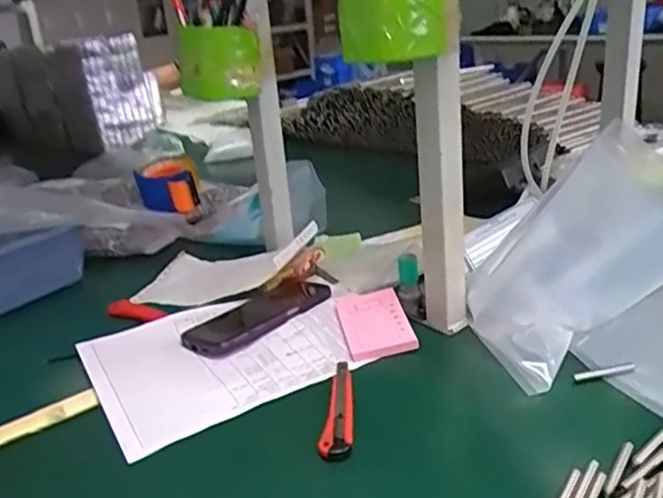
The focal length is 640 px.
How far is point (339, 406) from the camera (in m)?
0.549
